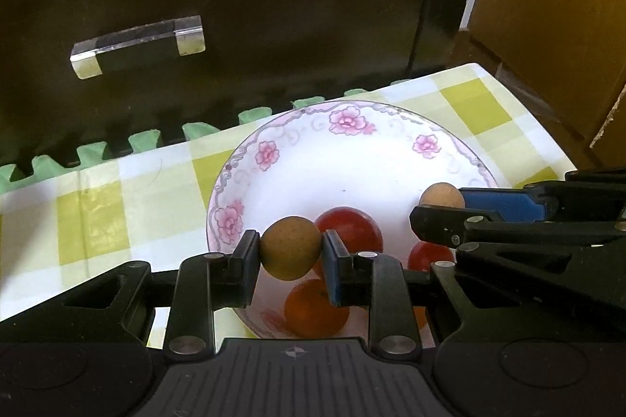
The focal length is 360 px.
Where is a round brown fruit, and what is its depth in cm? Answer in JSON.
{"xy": [291, 244], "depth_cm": 14.3}
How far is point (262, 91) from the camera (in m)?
0.286
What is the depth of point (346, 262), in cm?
11.3
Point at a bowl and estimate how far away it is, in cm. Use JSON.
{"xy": [370, 156], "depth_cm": 25.3}
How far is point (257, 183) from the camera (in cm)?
22.8
